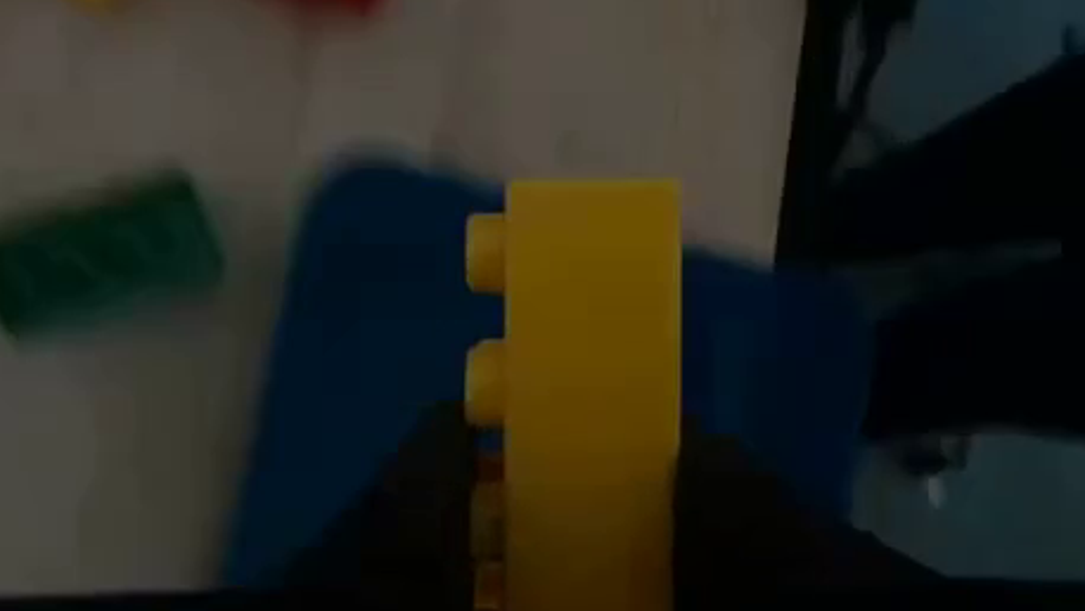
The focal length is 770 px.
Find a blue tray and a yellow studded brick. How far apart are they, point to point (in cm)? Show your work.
Blue tray: pixel (349, 377), depth: about 25.1 cm
Yellow studded brick: pixel (591, 339), depth: about 8.4 cm
Difference across the image: about 5.9 cm
Depth difference = 25.1 - 8.4 = 16.7 cm
Total distance = sqrt(difference across the image^2 + depth difference^2) = sqrt(5.9^2 + 16.7^2) = 17.7 cm
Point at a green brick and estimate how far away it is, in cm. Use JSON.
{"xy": [95, 254], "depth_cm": 21.7}
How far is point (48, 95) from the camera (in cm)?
23.4
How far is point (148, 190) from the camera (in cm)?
22.6
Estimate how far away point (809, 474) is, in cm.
24.6
